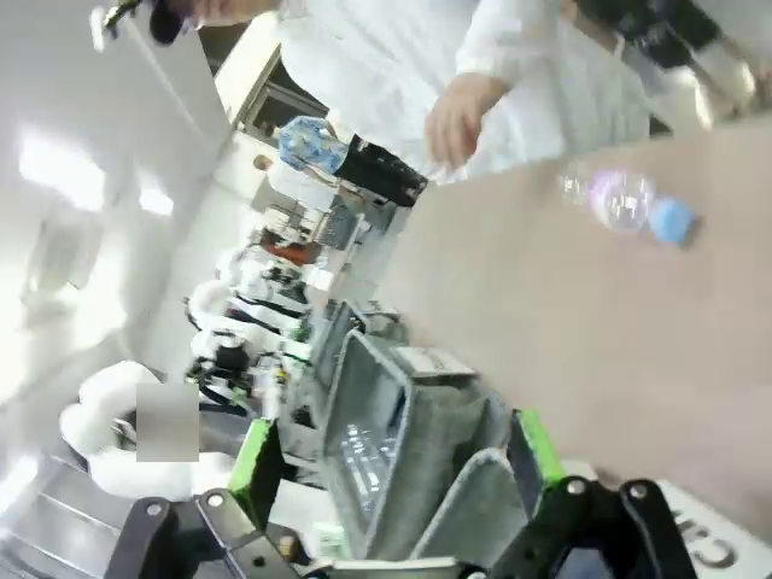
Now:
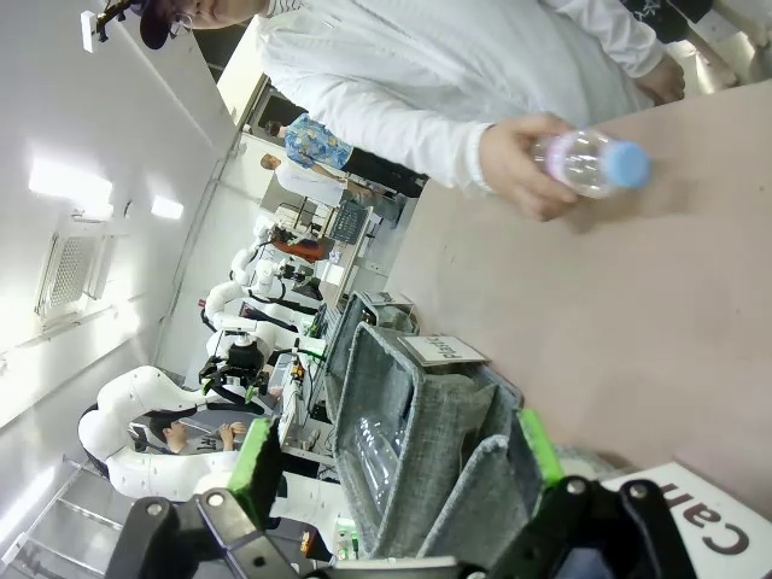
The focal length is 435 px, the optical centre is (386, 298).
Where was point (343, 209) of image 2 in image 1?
[333, 214]
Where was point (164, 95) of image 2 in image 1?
[161, 90]
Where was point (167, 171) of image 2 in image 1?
[159, 166]
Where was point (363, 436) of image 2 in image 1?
[350, 442]
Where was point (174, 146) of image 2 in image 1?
[168, 141]
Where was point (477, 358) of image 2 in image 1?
[466, 372]
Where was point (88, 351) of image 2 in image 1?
[71, 344]
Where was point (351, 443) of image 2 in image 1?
[338, 449]
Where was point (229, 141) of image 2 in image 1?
[223, 139]
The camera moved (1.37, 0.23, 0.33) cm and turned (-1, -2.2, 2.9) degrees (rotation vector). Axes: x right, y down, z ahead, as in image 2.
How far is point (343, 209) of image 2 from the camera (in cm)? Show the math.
In image 1: (333, 214)
Lens distortion: small
Corrected for the turn = (333, 214) rotated by (1, 2.2, -2.9) degrees = (345, 209)
Shift in x = 345 − 343 = 2 px, too small to triangulate
Estimated depth ≈ 238.5 cm
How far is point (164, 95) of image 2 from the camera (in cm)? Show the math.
In image 1: (161, 90)
Lens distortion: too large to triangulate
Estimated depth ≈ 300.9 cm
